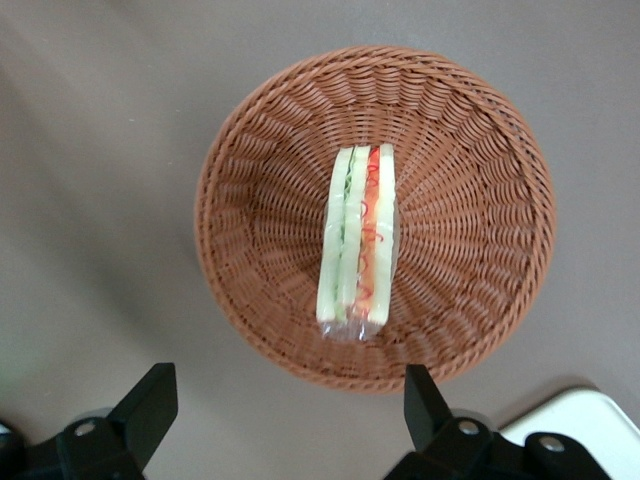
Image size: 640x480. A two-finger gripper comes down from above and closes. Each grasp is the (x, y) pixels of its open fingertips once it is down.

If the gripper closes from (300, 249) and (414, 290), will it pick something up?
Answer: Yes

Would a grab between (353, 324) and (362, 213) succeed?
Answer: No

